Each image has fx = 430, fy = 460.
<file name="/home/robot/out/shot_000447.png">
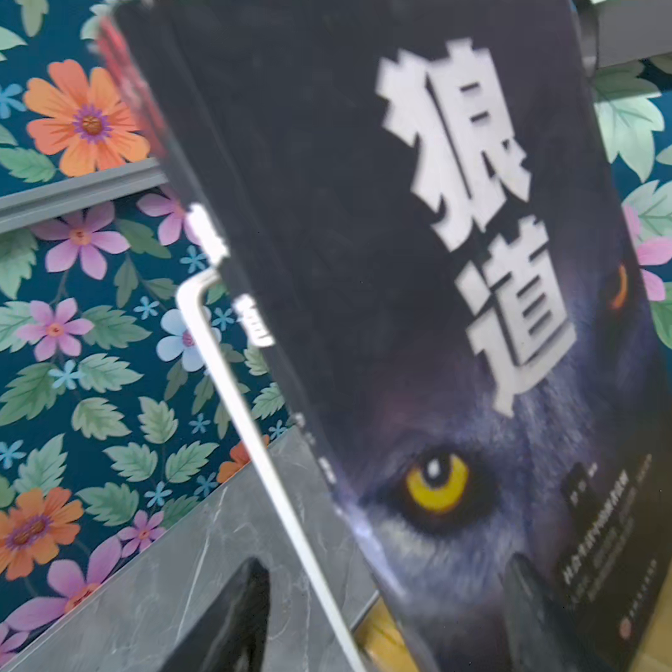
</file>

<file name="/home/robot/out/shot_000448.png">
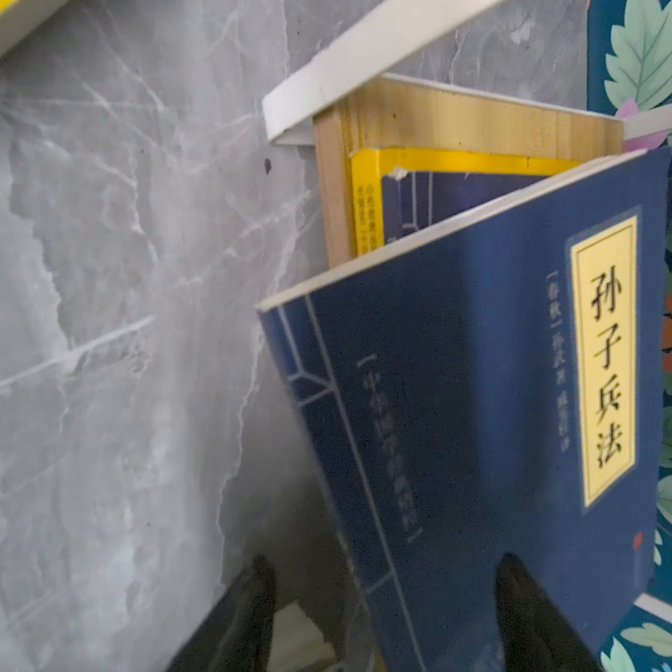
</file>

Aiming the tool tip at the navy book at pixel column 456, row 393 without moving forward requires 20 millimeters to the right and 27 millimeters up.
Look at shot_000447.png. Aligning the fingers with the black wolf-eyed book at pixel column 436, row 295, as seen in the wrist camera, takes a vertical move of 46 millimeters up.
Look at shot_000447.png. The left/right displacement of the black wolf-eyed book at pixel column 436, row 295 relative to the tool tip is 16 millimeters to the right.
